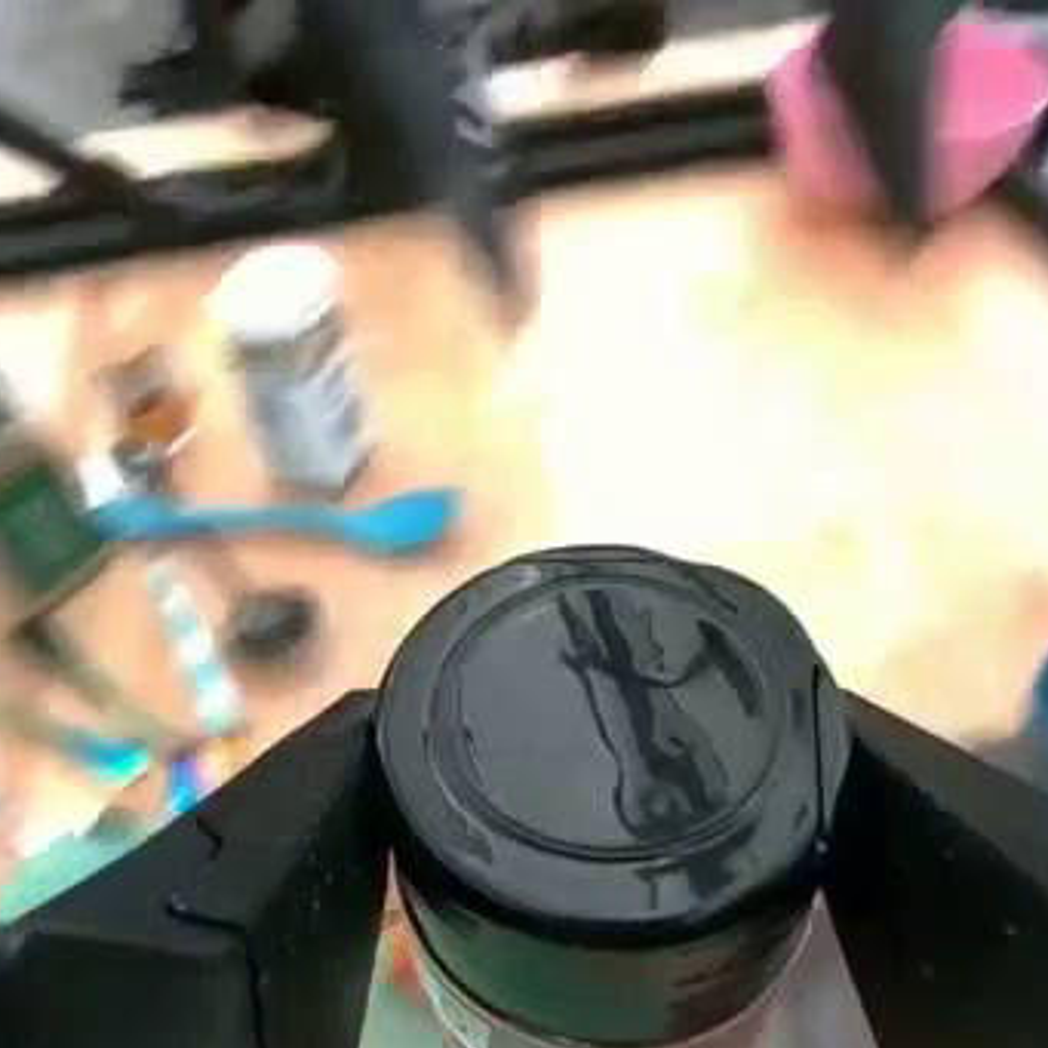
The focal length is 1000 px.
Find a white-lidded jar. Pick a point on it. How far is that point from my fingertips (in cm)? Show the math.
Where the fingertips would meet: pixel (593, 728), depth ≈ 10.9 cm
White-lidded jar: pixel (278, 296), depth ≈ 40.6 cm
Ahead = object depth - fingertip depth = 40.6 - 10.9 = 29.7 cm
Right of the fingertips ≈ -10.0 cm
Down from the fingertips ≈ -12.5 cm
Total distance = √(ahead² + right² + down²) = √(29.7² + (-10.0)² + (-12.5)²) = 33.7 cm
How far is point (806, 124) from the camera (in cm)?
55.2
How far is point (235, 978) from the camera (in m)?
0.058
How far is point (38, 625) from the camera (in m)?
0.437
